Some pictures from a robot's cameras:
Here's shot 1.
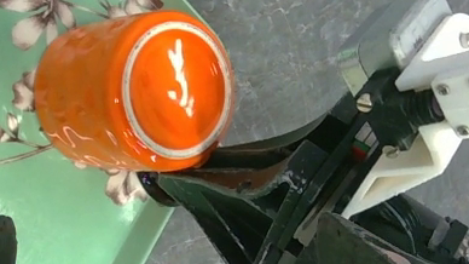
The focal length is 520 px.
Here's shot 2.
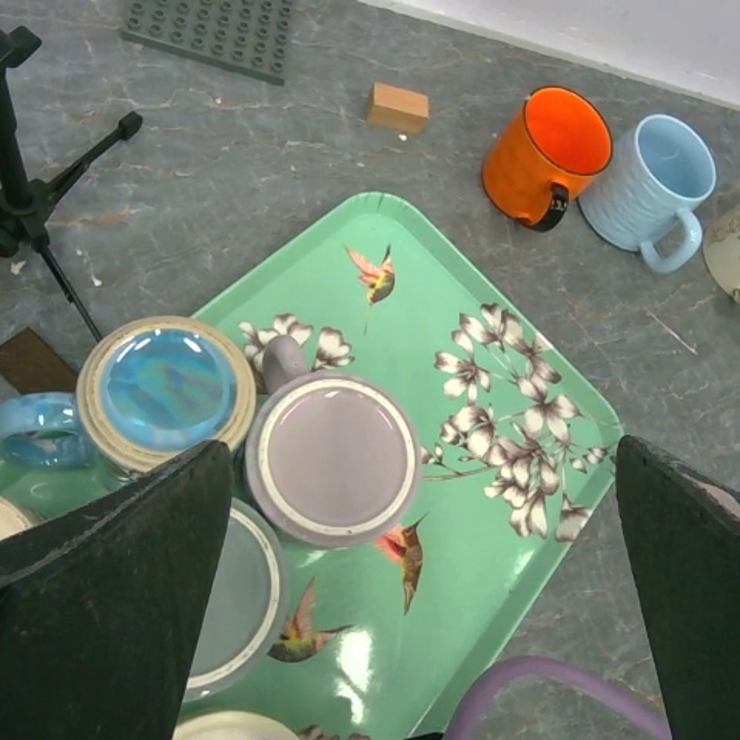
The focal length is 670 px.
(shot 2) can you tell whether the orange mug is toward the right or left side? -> right
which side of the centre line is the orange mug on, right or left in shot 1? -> left
